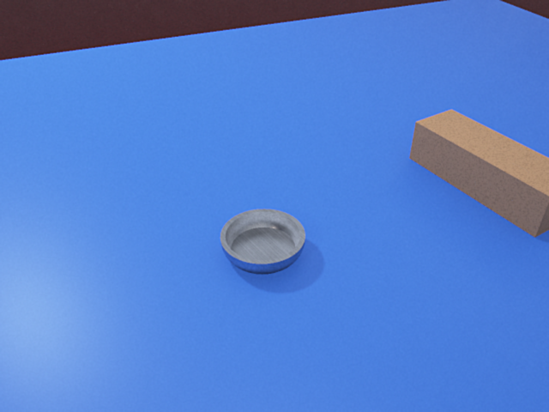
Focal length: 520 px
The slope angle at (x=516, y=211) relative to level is 90 degrees.
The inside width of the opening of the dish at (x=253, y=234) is 2 inches.
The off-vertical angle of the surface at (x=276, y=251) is 90 degrees.
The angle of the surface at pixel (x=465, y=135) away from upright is 90 degrees.
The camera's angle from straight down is 53 degrees.
